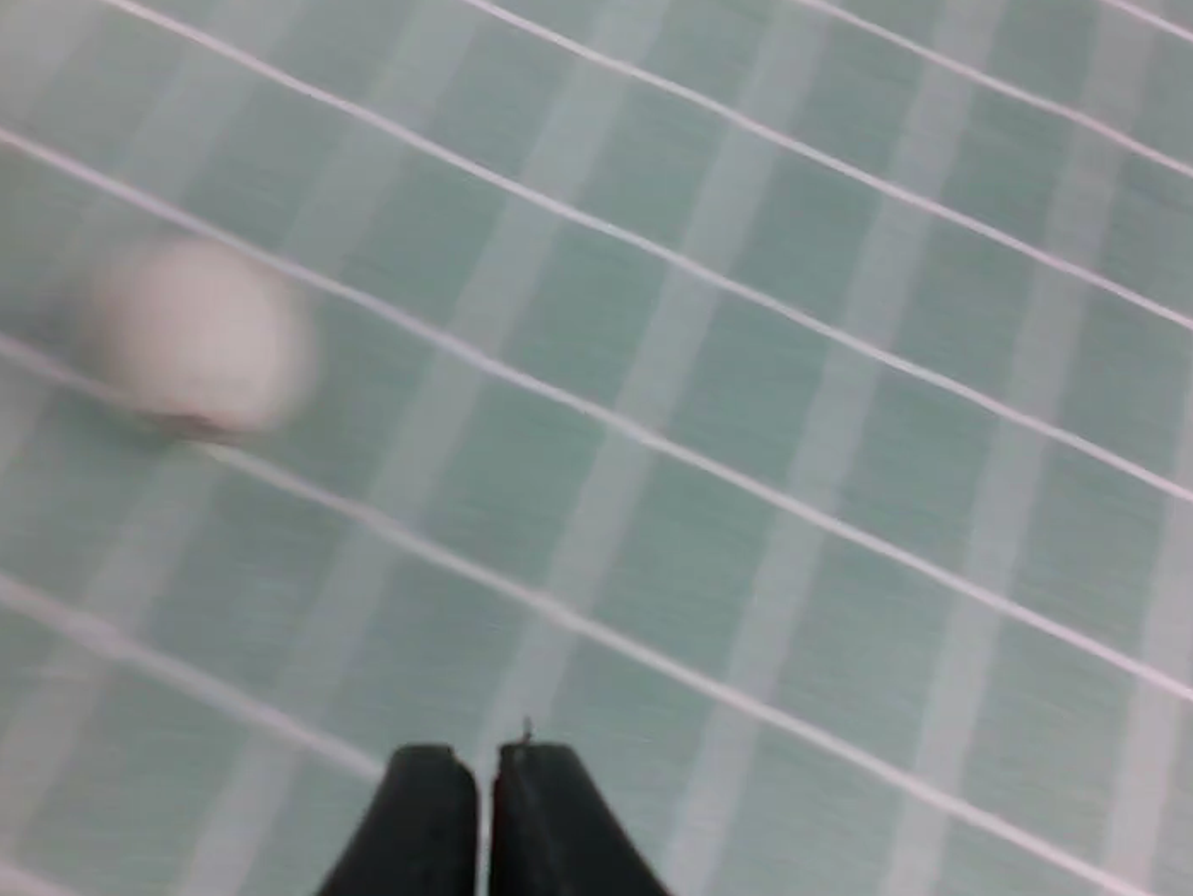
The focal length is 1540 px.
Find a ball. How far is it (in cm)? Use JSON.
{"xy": [200, 325], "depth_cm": 32.6}
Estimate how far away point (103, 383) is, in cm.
32.8
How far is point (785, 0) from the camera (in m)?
0.420
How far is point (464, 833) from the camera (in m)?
0.099
